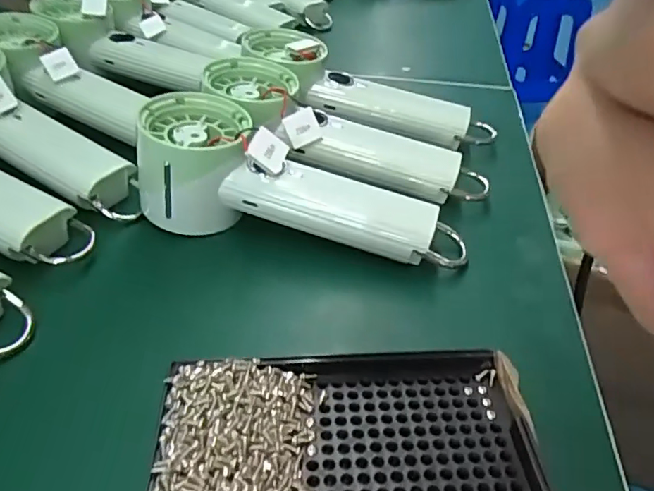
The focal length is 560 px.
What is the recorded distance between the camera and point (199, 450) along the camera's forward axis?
7.61 inches

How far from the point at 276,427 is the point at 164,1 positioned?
19.36 inches

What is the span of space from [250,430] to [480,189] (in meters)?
0.235

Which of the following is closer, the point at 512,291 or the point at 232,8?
the point at 512,291

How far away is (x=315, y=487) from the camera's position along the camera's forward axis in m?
0.200

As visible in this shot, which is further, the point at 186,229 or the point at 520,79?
the point at 520,79

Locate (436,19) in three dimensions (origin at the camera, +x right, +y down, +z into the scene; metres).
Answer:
(0.141, -0.291, 0.722)

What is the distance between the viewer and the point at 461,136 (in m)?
0.415

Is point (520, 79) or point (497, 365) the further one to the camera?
point (520, 79)

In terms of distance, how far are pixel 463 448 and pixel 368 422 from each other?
37 millimetres

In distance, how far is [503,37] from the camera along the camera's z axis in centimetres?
204.4

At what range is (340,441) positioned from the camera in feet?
0.703

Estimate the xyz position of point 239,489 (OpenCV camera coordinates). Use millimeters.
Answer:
(-29, 81, 186)

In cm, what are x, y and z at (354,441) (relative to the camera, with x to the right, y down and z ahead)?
(1.0, 7.5, 21.5)

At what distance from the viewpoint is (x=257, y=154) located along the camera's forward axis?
0.308 metres

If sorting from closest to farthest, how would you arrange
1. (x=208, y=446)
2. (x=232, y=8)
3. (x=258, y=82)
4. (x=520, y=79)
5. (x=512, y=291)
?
1. (x=208, y=446)
2. (x=512, y=291)
3. (x=258, y=82)
4. (x=232, y=8)
5. (x=520, y=79)

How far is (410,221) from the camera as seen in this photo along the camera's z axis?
1.032 ft

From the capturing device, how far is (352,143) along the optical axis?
0.362 metres

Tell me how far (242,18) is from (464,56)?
24.0 centimetres

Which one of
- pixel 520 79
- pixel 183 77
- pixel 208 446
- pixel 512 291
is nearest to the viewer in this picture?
pixel 208 446

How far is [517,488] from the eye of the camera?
0.668ft

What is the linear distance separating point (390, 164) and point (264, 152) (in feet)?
0.289
